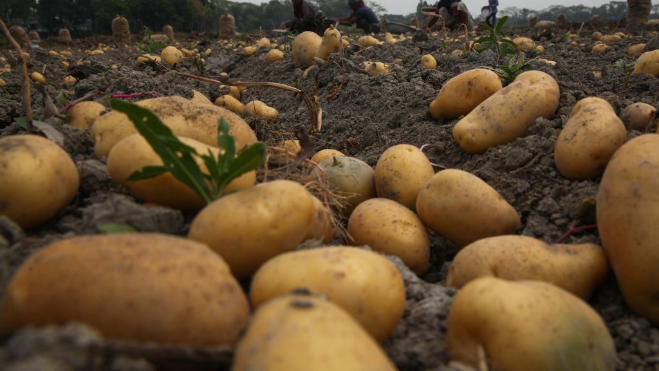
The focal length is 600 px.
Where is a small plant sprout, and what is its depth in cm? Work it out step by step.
Pixel: (189, 156)
Opposite edges: (112, 108), (251, 170)
Span in pixels = √((251 - 112)² + (170 - 108)²) = 152 px
Real span ≈ 8.3 cm
Distance from the camera = focal length × real span / span in pixels = 600 × 8.3 / 152 = 32.8 cm
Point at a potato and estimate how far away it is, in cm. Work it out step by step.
Pixel: (176, 121)
Opposite edges: (91, 126), (244, 122)
Span in pixels = √((244 - 91)² + (126 - 122)²) = 153 px
Real span ≈ 10.5 cm
Distance from the camera = focal length × real span / span in pixels = 600 × 10.5 / 153 = 41.2 cm
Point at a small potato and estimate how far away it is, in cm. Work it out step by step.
Pixel: (530, 263)
Opposite edges: (454, 259), (608, 267)
Span in pixels = √((608 - 454)² + (267 - 259)²) = 154 px
Real span ≈ 9.1 cm
Distance from the camera = focal length × real span / span in pixels = 600 × 9.1 / 154 = 35.5 cm
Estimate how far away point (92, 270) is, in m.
0.250
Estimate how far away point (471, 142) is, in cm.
52.8
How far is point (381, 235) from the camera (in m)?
0.408
